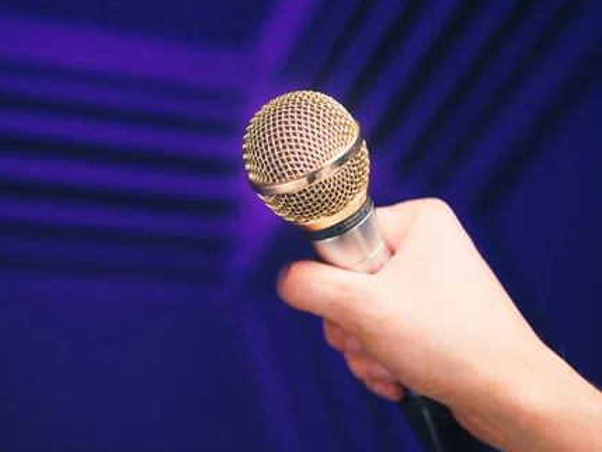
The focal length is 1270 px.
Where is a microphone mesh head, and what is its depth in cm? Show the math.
Pixel: (303, 153)
Edges: (275, 98), (336, 212)
Apparent size = √((336 − 275)² + (212 − 98)²) = 129 px
Real size ≈ 5.3 cm
Depth = focal length × real size ÷ apparent size = 1270 × 5.3 ÷ 129 = 52.2 cm
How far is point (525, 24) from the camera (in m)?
0.666
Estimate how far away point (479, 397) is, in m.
0.528
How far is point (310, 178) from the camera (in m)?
0.513
